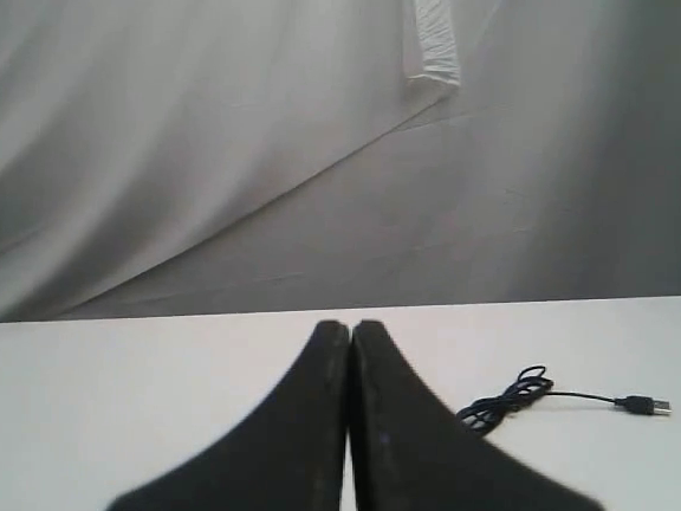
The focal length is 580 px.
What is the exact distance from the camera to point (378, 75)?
1000 mm

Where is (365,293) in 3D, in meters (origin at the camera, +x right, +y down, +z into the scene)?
(0.051, 0.077, 1.172)

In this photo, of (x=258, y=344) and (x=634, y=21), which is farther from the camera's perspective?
(x=634, y=21)

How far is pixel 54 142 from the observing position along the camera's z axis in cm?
115.3

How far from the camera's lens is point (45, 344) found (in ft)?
2.562

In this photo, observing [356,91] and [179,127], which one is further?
[179,127]

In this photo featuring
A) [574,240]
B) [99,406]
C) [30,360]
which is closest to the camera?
[99,406]

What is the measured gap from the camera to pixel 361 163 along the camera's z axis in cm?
106.9

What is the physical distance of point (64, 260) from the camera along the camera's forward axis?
1241 millimetres

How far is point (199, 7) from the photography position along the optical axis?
1001 mm

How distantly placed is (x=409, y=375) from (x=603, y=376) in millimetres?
488

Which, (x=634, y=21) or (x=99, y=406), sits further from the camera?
(x=634, y=21)

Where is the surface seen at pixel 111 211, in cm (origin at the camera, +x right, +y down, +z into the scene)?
(-46.3, -9.0, 118.4)

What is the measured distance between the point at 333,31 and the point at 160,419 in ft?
2.284

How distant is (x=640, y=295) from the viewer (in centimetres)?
104.4

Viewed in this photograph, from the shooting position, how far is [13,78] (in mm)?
1116

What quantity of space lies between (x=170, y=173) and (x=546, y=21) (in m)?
0.727

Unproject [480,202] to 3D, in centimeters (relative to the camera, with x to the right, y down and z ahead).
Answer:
(25.3, -9.5, 105.1)

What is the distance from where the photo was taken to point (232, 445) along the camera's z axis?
71 mm

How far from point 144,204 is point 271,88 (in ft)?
1.183

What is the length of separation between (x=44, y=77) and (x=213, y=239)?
43.9 cm

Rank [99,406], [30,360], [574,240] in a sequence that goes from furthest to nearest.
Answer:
[574,240] → [30,360] → [99,406]

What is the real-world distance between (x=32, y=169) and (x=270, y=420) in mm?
1285
